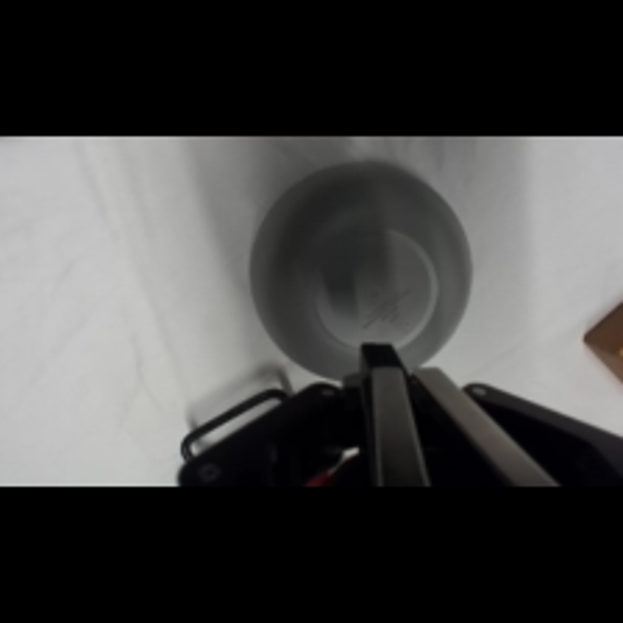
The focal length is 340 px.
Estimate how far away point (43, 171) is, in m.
0.246
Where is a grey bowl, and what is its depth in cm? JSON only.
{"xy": [354, 257], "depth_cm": 21.1}
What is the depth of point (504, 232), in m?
0.272
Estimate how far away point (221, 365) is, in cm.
29.2
